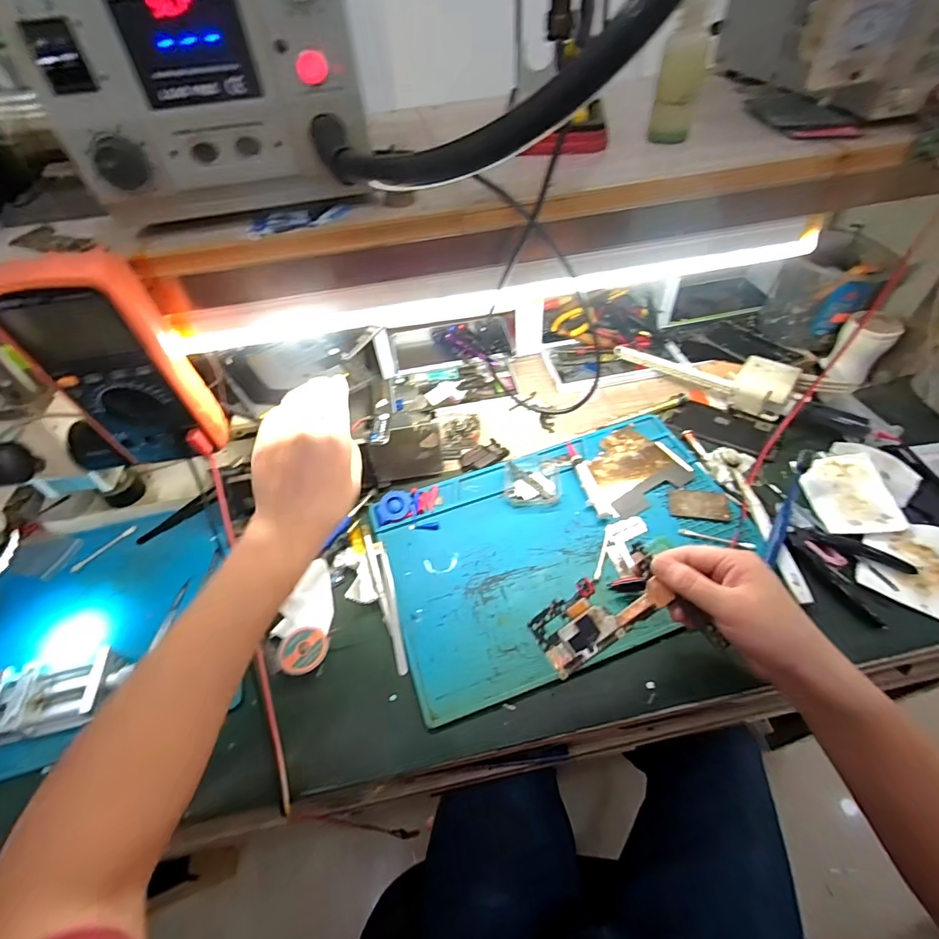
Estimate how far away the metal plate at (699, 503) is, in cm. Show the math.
Edge pixels: (667, 502), (730, 508)
Actual size ≈ 6.9 cm
Size in the image = √((730 - 667)² + (508 - 502)²) = 63 px
Focal length ≈ 470 px
Distance = focal length · actual size / size in the image = 470 · 6.9 / 63 = 51.5 cm
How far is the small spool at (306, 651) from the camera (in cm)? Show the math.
Edge pixels: (277, 651), (328, 651)
Actual size ≈ 4.8 cm
Size in the image = 328 - 277 = 51 px
Distance = focal length · actual size / size in the image = 470 · 4.8 / 51 = 44.2 cm
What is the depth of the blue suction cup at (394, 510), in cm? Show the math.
Edge pixels: (374, 508), (415, 508)
Actual size ≈ 4.7 cm
Size in the image = 415 - 374 = 41 px
Distance = focal length · actual size / size in the image = 470 · 4.7 / 41 = 53.9 cm
